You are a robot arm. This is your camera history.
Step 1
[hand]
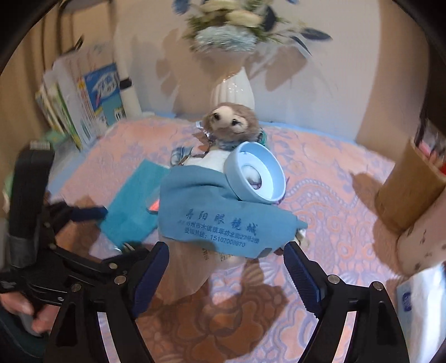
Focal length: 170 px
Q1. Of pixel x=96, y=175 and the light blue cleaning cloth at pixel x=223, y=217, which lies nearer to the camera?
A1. The light blue cleaning cloth at pixel x=223, y=217 is nearer the lens.

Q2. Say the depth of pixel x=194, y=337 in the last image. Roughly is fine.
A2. 11 cm from the camera.

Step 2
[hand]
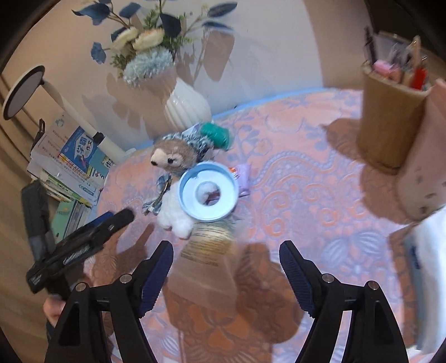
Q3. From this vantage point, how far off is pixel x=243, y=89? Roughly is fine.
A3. Depth: 34 cm.

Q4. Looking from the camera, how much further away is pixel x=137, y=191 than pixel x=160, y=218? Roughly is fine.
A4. 12 cm farther.

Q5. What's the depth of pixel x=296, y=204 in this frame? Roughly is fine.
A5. The depth is 18 cm.

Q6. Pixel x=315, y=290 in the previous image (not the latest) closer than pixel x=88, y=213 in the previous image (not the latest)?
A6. Yes

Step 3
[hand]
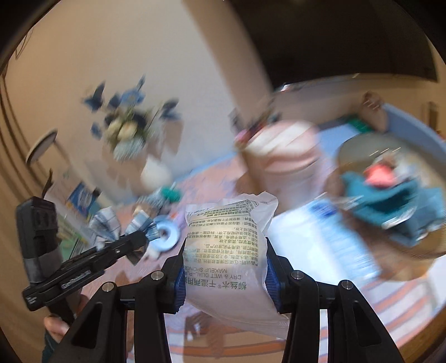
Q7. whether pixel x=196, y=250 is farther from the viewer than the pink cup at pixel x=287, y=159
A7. No

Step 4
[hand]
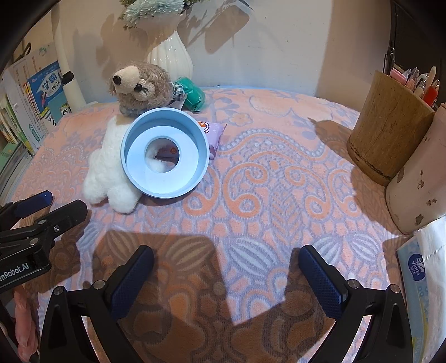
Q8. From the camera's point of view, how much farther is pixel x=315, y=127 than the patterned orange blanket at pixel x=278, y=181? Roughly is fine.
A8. My estimate is 5 cm.

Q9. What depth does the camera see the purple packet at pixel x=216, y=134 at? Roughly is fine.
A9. The camera is 15 cm from the purple packet at pixel x=216, y=134.

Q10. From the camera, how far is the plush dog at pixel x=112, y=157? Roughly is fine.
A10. About 11 cm from the camera.

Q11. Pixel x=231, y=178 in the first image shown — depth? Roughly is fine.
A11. 15 cm.

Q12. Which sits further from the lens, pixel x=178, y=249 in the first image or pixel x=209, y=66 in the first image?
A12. Pixel x=209, y=66 in the first image, I'd say.

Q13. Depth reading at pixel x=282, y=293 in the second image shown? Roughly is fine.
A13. Approximately 14 cm.

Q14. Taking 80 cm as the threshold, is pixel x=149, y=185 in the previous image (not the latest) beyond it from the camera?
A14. No

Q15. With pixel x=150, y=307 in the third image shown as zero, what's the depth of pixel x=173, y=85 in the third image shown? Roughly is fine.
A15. By about 34 cm.

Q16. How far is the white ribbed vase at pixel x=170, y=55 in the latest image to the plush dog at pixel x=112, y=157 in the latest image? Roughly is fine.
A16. They're about 21 cm apart.

